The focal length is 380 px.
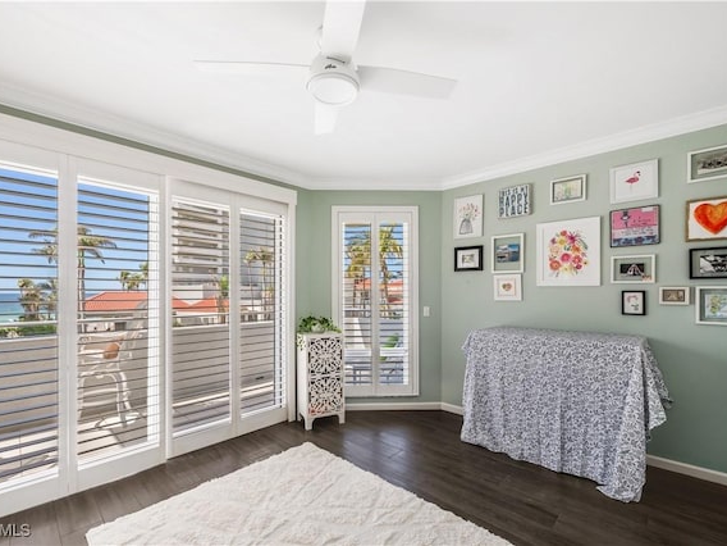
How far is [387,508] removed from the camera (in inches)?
92.7

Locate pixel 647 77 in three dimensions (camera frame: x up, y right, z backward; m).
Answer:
(1.14, 1.64, -2.24)

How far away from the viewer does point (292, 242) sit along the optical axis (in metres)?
3.91

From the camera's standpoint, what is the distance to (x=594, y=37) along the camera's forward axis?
6.09ft

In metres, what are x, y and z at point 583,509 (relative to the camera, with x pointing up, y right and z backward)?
(-1.47, 1.37, -2.39)

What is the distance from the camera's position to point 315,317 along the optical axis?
4.16 m

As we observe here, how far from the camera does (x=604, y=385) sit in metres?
2.67

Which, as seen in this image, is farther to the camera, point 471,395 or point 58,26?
point 471,395

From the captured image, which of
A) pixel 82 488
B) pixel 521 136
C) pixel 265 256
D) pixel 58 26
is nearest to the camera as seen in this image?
pixel 58 26

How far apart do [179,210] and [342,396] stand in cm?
231

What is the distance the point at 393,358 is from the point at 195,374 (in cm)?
207

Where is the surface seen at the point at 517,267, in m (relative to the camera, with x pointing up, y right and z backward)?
(0.06, 1.50, -3.70)

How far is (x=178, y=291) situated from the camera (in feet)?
9.92

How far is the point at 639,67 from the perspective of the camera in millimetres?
2126

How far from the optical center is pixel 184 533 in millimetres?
2079

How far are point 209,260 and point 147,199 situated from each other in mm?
678

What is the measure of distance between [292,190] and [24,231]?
2245 millimetres

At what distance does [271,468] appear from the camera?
284cm

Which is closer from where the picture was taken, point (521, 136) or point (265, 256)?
point (521, 136)

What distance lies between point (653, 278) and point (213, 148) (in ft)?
12.2

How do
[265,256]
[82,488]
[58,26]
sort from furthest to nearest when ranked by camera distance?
[265,256]
[82,488]
[58,26]

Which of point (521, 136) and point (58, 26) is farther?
point (521, 136)

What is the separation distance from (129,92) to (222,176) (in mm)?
1049
